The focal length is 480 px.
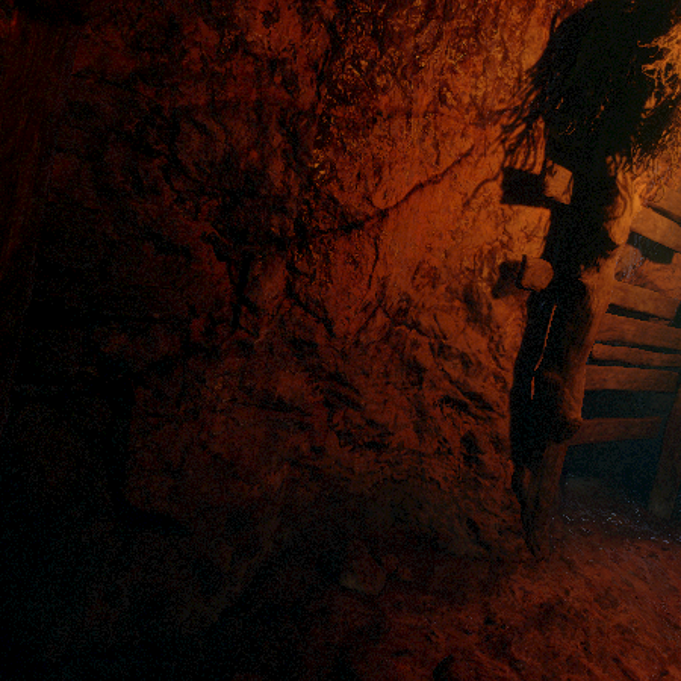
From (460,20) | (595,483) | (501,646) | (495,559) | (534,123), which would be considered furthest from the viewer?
(595,483)

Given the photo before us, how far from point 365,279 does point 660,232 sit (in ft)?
10.9

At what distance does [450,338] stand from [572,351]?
916 millimetres

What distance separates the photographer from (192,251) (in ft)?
8.29

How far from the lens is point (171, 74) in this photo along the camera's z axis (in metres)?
2.17

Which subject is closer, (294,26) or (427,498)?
(294,26)

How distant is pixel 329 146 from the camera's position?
2679mm

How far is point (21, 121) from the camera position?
1540 millimetres

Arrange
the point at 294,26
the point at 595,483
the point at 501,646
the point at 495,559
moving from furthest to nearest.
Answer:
the point at 595,483 > the point at 495,559 > the point at 501,646 > the point at 294,26

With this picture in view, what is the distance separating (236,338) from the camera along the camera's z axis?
9.06 ft

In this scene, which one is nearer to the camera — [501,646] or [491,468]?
[501,646]

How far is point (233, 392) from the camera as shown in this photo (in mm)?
2899

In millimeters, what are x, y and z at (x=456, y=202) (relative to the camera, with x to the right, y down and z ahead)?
(849, -1019, 3422)

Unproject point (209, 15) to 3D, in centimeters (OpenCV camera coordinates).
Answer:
(-64, -157, 220)

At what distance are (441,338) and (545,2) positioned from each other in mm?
2524

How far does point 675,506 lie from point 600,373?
9.04 ft

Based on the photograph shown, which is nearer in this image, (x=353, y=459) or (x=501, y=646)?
(x=501, y=646)

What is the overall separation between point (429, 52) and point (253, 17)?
1.18m

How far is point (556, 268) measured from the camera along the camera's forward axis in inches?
146

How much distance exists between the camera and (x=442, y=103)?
3.13 metres

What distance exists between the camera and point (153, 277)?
95.8 inches

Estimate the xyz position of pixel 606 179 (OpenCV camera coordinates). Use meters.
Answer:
(1.97, -1.20, 3.41)

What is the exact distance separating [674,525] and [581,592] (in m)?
2.53
